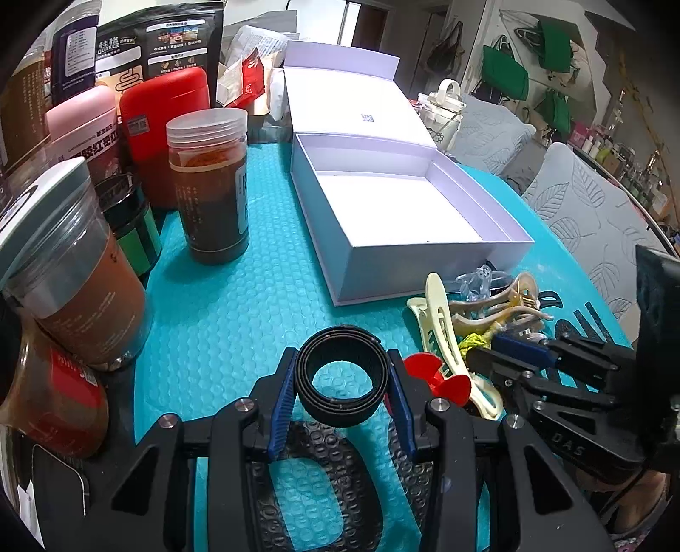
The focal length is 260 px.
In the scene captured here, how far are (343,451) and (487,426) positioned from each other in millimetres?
92

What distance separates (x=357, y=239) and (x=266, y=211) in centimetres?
9.9

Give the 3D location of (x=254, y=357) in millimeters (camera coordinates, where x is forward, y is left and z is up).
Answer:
(159, 54, -45)

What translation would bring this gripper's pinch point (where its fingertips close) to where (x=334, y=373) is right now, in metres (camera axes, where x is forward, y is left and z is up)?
(0.031, 0.002, -0.020)

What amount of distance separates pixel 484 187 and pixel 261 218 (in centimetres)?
42.0

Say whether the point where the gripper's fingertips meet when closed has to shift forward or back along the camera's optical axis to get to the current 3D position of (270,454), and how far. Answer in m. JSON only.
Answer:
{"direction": "back", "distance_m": 0.067}

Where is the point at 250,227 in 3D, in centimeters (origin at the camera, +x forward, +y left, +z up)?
(23.8, 8.5, 5.8)

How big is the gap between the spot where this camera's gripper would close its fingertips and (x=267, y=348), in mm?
58

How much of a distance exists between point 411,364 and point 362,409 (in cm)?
5.8

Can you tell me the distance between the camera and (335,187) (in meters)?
0.307

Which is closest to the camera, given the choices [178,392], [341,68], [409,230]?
[178,392]

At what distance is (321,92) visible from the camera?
322 mm

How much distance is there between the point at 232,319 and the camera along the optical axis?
0.174m

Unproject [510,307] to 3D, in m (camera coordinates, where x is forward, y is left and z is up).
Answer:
(0.168, -0.131, -0.015)

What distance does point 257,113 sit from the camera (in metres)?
0.305

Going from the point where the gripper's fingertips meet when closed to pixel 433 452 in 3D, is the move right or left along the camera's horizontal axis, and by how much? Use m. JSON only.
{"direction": "right", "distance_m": 0.028}

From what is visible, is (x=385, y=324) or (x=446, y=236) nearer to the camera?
(x=385, y=324)

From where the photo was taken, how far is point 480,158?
2.248ft

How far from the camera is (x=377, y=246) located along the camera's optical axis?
6.31 inches

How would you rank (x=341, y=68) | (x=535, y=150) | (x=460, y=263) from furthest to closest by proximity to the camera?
(x=535, y=150), (x=341, y=68), (x=460, y=263)

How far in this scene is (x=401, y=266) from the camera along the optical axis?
182 millimetres

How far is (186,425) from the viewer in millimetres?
68

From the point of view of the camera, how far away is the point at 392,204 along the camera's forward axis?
0.305 m

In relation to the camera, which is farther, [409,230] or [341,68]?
[341,68]

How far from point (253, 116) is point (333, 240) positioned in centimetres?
27.6

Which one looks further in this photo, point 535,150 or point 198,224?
point 535,150
